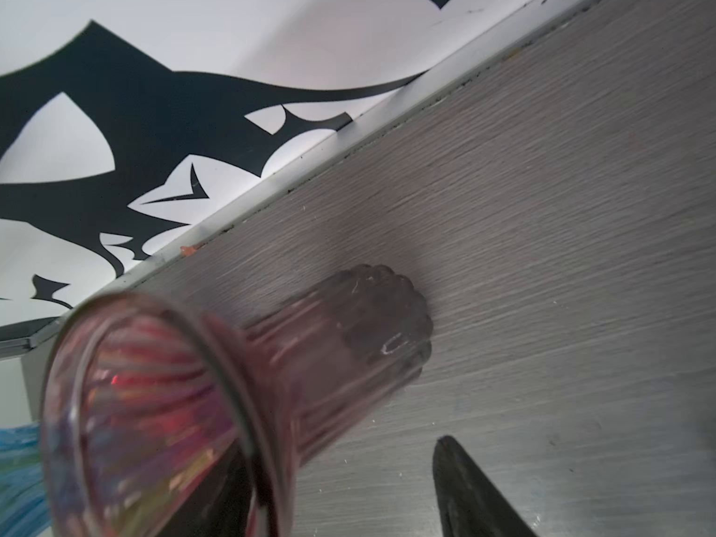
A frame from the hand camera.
In this photo, of the surface at (283, 254) and the surface at (202, 502), the more distant one is the surface at (283, 254).
The distance from the camera to the surface at (504, 340) is 24.5 cm.
The surface at (71, 223) sits deeper in the scene than the surface at (655, 48), by 8.6 cm.
The estimated depth of the surface at (420, 97) from the camera is 27.8 cm.
The camera sees the surface at (26, 379) at a depth of 55.4 cm.
As the crow flies, the surface at (504, 340) to the surface at (283, 254) is 22.0 cm.
The real-world distance between the surface at (420, 97) and the surface at (202, 502) is approximately 29.5 cm.
